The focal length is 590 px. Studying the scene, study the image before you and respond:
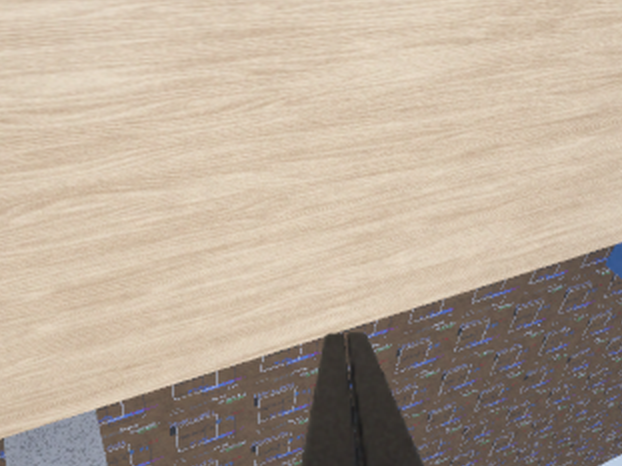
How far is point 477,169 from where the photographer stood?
63.2 cm

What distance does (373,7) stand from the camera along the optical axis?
0.452 meters

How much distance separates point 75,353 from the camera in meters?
0.539

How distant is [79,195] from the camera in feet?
1.446

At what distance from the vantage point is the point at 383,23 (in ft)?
1.526

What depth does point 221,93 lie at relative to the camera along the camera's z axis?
0.440 metres

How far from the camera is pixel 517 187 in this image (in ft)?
2.248
